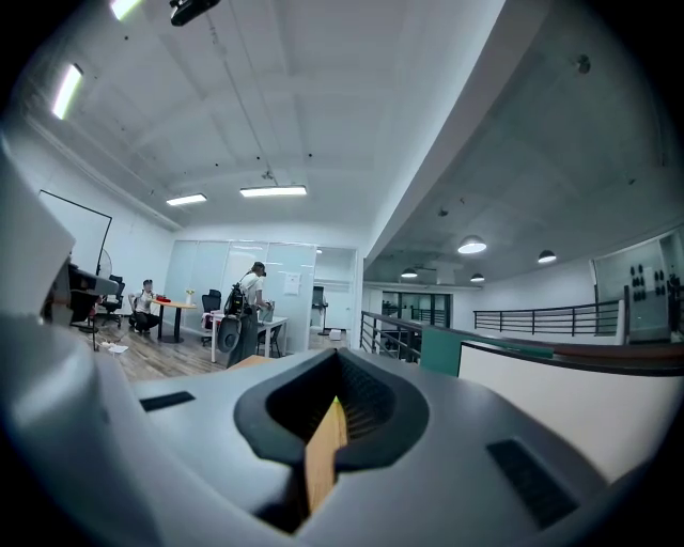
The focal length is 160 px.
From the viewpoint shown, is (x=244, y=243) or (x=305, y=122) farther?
(x=244, y=243)

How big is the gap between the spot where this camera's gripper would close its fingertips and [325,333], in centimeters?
569.7

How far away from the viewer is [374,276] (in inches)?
200.76

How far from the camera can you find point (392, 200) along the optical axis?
6.082 feet

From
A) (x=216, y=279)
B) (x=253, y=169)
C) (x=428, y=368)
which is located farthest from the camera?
(x=216, y=279)

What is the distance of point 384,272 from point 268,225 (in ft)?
12.107

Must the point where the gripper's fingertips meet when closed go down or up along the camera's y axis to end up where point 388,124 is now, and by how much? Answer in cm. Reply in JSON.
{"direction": "up", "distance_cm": 213.6}

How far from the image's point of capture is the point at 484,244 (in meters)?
2.263

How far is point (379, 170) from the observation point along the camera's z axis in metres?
2.528

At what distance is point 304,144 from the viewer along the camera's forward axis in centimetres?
248.8

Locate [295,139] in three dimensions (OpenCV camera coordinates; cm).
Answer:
(-79.1, -233.4, 237.2)

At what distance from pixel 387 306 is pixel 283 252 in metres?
3.527

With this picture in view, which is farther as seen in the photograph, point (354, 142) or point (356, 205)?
point (356, 205)

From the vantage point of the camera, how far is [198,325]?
120.66 inches

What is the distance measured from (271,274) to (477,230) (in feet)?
18.208

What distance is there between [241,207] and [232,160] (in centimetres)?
140.1

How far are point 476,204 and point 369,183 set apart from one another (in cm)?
244.3

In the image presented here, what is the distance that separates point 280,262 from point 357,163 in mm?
2694

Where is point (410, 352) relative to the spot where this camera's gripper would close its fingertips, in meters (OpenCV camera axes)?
(0.609, 0.648, 1.098)

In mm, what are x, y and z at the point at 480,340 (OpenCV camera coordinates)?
(533, 270, 463)

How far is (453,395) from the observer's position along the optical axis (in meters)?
0.048

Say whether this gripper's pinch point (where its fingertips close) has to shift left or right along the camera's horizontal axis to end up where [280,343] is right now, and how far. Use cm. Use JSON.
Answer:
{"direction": "left", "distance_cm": 118.5}

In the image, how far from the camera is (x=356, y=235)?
371.3 cm

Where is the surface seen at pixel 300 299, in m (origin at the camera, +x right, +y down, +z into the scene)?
(-0.846, 0.667, 3.415)

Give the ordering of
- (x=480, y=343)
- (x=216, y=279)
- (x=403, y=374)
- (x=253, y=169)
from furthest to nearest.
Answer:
(x=216, y=279) → (x=253, y=169) → (x=480, y=343) → (x=403, y=374)

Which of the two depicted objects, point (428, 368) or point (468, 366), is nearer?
point (468, 366)

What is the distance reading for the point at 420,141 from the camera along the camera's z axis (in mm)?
1040
